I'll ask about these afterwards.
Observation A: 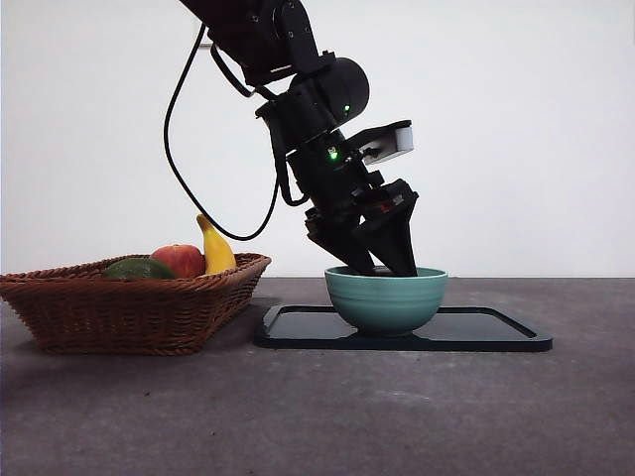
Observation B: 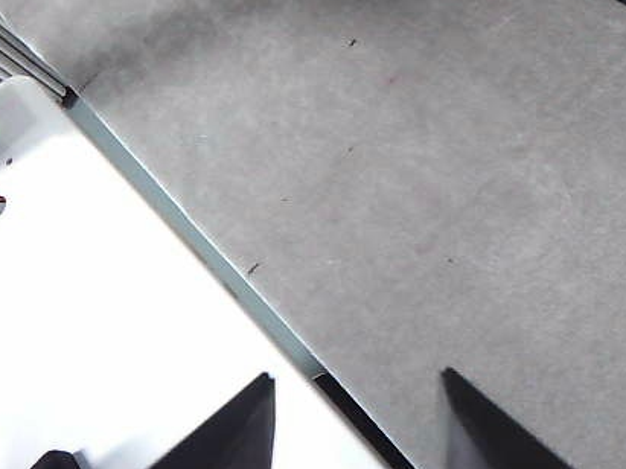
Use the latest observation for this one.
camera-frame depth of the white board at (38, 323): 17.8 inches
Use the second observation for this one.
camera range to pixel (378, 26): 16.9 inches
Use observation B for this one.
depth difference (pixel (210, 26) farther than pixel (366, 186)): 3.9 inches
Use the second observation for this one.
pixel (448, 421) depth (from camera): 4.2 inches
